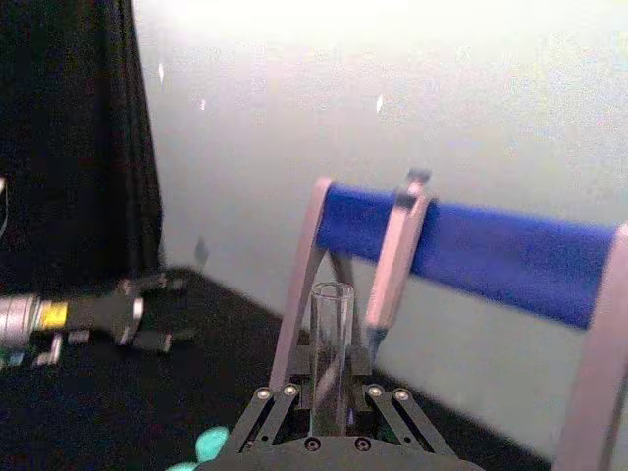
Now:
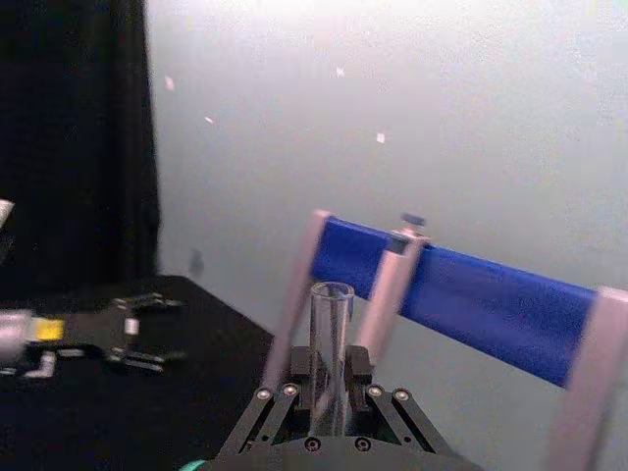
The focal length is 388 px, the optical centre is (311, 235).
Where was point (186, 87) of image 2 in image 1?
[181, 73]
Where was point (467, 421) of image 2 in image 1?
[483, 387]
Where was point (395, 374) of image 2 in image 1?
[407, 345]
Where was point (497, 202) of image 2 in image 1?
[504, 157]
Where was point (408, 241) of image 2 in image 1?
[414, 199]
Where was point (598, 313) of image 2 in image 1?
[615, 249]
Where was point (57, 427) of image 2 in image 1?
[67, 411]
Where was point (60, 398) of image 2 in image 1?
[69, 385]
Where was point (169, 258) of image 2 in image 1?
[173, 249]
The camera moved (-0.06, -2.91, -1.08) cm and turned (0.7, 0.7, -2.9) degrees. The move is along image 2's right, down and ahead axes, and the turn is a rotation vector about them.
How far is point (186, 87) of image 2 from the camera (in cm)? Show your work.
Same point in image 1: (181, 73)
Lens distortion: small
With the camera's turn undone = (181, 73) rotated by (-0.7, -0.7, 2.9) degrees = (185, 71)
Shift in y = 71 - 87 = -16 px
Pixels from centre = 71 - 235 = -164 px
Depth = (focal length · move down - pixels from centre · move ahead) / shift = (388 · (-2.91) - (-164) · (-1.08)) / (-16) = (-1129.08 - 177.12) / (-16) = -1306.2 / (-16) = 81.6 cm
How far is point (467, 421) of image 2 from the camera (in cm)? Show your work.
Same point in image 1: (483, 387)
Lens distortion: small
With the camera's turn undone = (483, 387) rotated by (-0.7, -0.7, 2.9) degrees = (470, 400)
Shift in y = 400 - 421 = -21 px
Pixels from centre = 400 - 235 = 165 px
Depth = (focal length · move down - pixels from centre · move ahead) / shift = (388 · (-2.91) - 165 · (-1.08)) / (-21) = (-1129.08 - (-178.2)) / (-21) = -950.88 / (-21) = 45.3 cm
